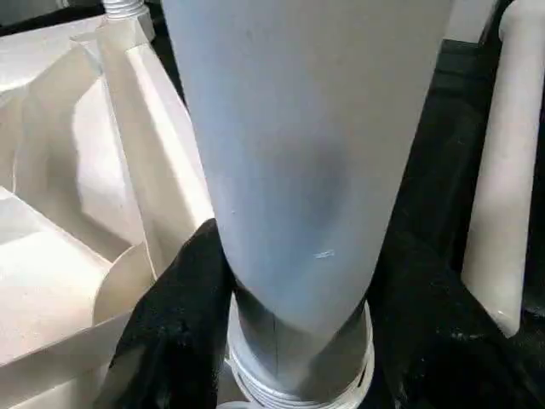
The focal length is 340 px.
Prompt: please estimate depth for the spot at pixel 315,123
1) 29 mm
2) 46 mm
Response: 2)

